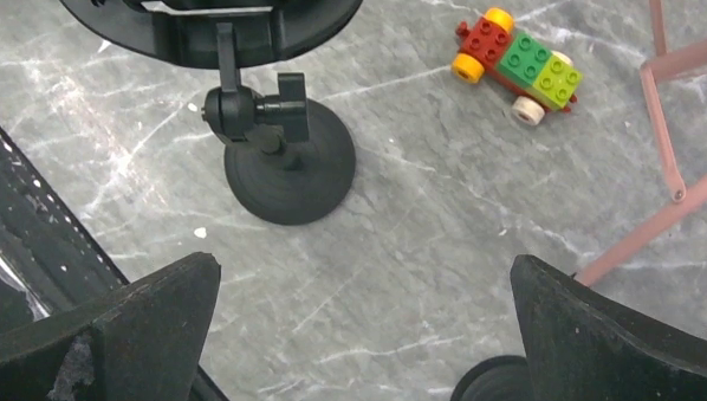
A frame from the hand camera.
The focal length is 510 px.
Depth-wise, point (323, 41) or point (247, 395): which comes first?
point (323, 41)

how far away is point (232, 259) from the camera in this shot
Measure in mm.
448 mm

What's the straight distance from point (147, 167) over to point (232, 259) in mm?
106 mm

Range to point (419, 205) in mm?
452 mm

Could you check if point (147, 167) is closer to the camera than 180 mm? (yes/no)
no

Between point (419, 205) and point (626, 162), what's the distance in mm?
197 mm

